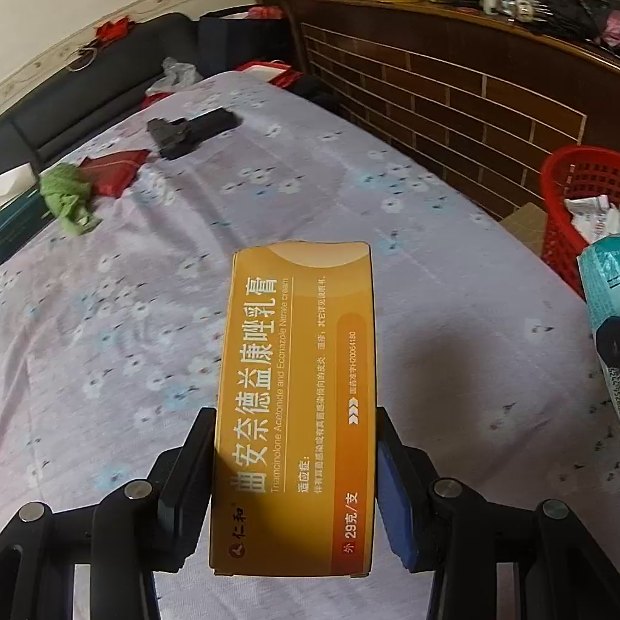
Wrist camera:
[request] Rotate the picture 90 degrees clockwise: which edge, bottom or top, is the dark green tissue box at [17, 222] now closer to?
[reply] top
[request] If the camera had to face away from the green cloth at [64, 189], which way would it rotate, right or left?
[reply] right
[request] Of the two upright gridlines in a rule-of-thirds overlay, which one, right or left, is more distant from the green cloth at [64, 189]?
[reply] right
